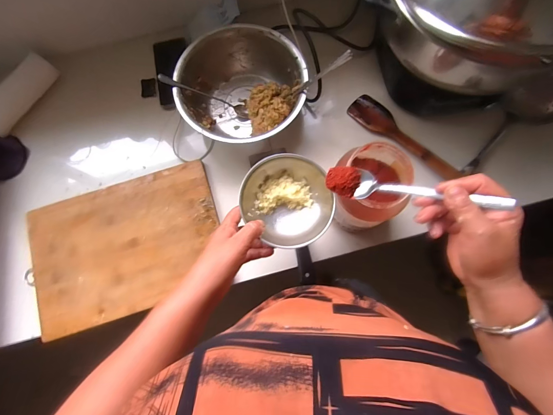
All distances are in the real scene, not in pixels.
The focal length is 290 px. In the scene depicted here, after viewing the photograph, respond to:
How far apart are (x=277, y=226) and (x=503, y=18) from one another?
0.427 metres

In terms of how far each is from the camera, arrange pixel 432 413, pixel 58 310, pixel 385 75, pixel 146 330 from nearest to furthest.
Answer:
1. pixel 432 413
2. pixel 146 330
3. pixel 58 310
4. pixel 385 75

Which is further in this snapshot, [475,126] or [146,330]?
[475,126]

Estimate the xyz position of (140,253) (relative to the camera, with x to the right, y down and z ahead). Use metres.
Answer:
(-0.261, 0.088, 0.568)

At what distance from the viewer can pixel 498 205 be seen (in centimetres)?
27.8

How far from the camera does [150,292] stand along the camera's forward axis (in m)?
0.545

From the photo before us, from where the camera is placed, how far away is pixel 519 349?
275 millimetres

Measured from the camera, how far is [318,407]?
0.663ft

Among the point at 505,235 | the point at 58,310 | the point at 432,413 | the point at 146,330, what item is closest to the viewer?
the point at 432,413

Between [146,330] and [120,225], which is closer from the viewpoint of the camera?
[146,330]

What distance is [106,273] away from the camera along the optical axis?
22.20 inches

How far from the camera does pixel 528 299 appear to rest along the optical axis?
0.273 metres

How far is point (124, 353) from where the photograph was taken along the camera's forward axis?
0.324 metres

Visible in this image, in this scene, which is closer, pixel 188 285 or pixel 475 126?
pixel 188 285

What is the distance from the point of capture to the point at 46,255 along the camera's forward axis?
0.568 meters

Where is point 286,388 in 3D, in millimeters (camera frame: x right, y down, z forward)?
(8, 130, 211)

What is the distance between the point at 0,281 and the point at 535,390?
0.837 m

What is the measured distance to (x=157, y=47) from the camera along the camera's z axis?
0.658 m

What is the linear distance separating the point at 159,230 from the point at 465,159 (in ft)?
2.071

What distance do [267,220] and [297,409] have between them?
10.93 inches

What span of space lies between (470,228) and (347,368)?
175 millimetres

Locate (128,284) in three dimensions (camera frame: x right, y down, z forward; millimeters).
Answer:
(-274, 143, 551)

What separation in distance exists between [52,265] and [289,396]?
564mm
